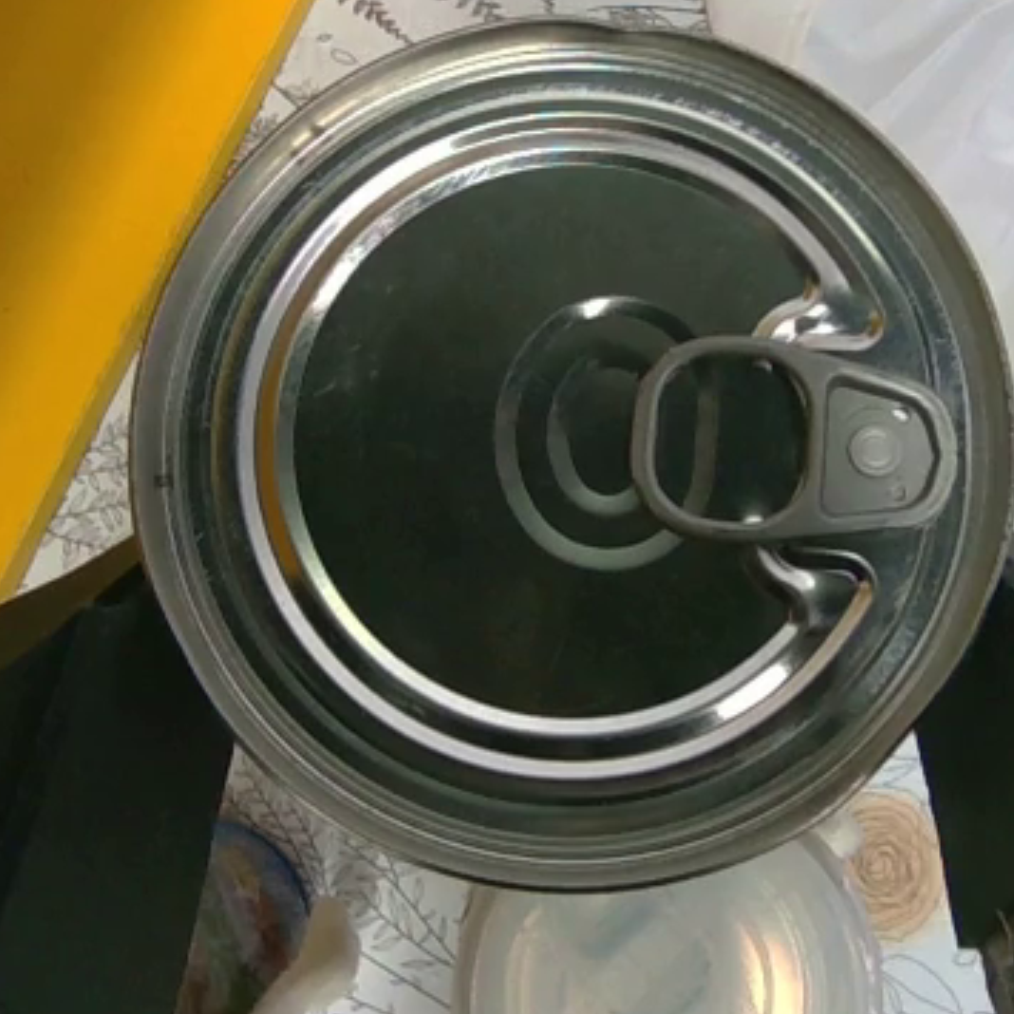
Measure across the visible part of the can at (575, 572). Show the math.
Actual size ≈ 8.1 cm
Endpoints: (575, 24), (575, 887)
Size in the image = 887 − 24 = 863 px
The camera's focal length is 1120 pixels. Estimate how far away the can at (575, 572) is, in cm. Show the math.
Distance = focal length × actual size ÷ size in the image = 1120 × 8.1 ÷ 863 = 10.5 cm
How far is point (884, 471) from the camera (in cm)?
10.2
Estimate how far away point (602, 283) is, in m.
0.108
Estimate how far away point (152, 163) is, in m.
0.328
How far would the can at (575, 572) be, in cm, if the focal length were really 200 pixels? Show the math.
Distance = focal length × actual size ÷ size in the image = 200 × 8.1 ÷ 863 = 1.9 cm
